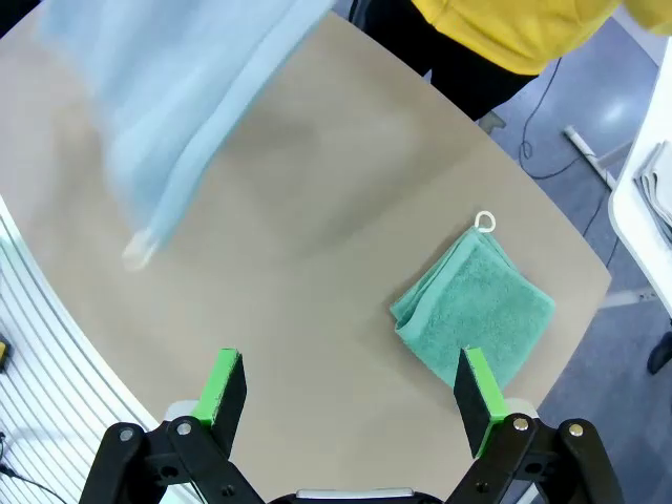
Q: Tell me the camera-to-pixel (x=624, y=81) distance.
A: 68.6 inches.
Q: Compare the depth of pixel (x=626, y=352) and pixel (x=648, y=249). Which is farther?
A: Pixel (x=626, y=352).
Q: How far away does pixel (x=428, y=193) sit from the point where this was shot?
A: 19.3 inches.
